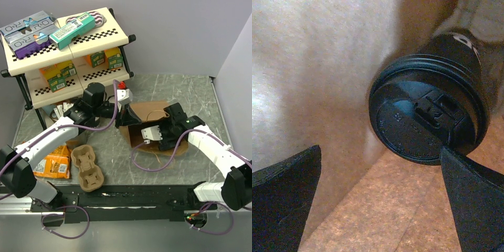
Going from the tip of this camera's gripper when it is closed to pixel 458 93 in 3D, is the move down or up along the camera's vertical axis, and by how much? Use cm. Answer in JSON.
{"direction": "up", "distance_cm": 3.8}

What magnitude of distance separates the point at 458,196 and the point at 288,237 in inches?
3.53

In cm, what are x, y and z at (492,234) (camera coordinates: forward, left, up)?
(7.4, -4.2, -4.0)

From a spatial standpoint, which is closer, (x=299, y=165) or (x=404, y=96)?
(x=299, y=165)

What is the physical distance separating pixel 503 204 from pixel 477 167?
3.3 cm

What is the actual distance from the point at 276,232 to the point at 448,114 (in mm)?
111

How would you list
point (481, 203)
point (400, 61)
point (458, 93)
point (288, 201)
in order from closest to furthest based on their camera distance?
1. point (481, 203)
2. point (288, 201)
3. point (458, 93)
4. point (400, 61)

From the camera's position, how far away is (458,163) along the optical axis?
0.363ft

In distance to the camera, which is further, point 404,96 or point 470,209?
point 404,96

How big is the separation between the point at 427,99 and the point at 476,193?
0.065m

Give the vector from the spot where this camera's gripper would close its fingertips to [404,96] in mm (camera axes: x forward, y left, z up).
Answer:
(-11, -16, 38)

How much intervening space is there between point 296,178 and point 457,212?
9.0 centimetres

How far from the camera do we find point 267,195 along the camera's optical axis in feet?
0.282

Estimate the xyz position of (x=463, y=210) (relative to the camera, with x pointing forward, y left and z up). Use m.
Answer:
(0.102, -0.043, -0.043)

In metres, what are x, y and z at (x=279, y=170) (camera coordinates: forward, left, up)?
(0.098, 0.046, -0.021)

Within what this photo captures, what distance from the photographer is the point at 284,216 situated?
10.0cm

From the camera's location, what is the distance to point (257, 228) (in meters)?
0.080

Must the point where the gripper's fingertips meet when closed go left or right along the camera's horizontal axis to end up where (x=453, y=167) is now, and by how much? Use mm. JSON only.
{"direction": "right", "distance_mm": 42}

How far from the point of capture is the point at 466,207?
9.9 cm

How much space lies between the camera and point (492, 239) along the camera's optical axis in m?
0.074

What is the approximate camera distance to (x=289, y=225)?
104mm

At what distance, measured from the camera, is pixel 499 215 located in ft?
0.225

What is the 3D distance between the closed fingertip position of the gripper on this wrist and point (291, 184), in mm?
64

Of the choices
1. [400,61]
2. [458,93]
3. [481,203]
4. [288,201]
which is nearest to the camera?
[481,203]

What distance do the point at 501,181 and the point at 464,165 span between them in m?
0.022

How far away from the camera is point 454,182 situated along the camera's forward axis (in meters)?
0.117

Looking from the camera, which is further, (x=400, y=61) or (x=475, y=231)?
(x=400, y=61)
